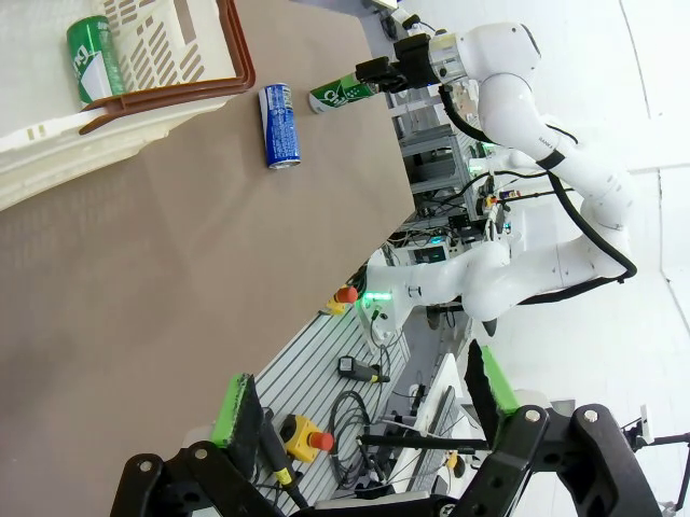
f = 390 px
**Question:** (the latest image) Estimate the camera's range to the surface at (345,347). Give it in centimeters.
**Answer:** It's roughly 100.0 cm from the lens.

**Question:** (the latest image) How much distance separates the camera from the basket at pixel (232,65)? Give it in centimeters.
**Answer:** That's 28.8 cm.

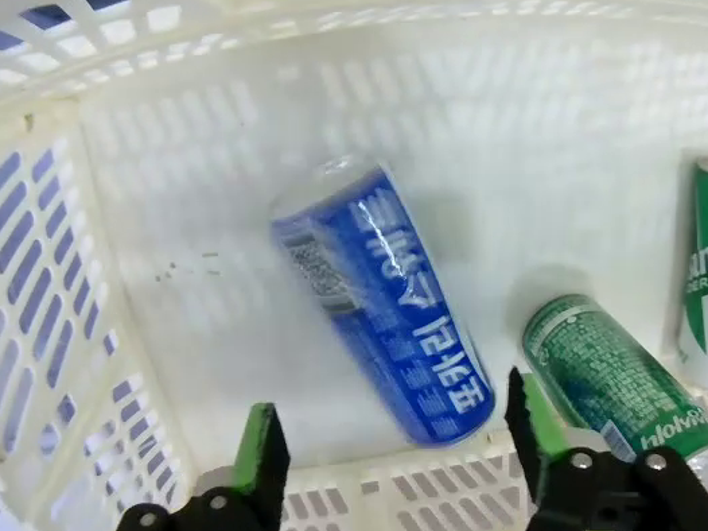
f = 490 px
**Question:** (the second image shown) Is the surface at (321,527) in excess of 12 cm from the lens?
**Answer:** yes

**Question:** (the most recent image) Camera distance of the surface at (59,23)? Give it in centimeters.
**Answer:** 7.1 cm or so.

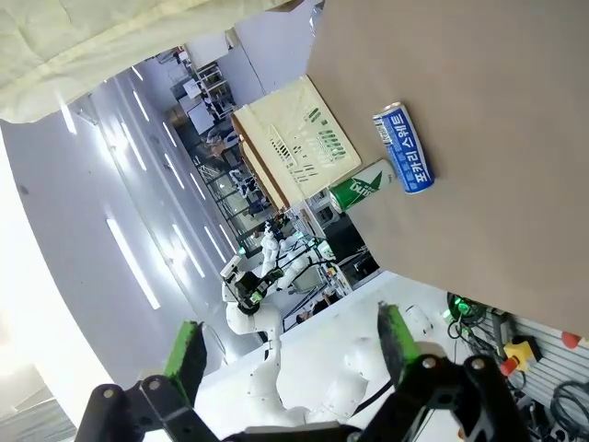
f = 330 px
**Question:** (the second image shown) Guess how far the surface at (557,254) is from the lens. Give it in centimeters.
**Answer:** It's about 24.0 cm away.

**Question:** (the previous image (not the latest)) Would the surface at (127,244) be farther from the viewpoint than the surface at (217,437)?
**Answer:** no

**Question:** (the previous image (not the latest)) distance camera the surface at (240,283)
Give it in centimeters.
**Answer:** Somewhere near 23.7 cm.

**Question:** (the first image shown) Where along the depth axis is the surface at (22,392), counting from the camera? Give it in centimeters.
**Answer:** I'd estimate 26.9 cm.

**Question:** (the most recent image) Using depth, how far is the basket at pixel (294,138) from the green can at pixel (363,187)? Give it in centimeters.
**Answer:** Roughly 21.7 cm in a straight line.

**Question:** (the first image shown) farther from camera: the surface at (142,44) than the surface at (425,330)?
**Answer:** no

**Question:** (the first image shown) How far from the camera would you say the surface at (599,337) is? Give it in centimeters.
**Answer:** I'd estimate 336.5 cm.

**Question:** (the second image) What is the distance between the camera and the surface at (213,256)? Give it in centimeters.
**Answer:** The camera is 23.1 cm from the surface at (213,256).

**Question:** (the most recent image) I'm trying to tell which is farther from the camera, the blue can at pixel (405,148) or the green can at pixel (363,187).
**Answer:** The green can is further.

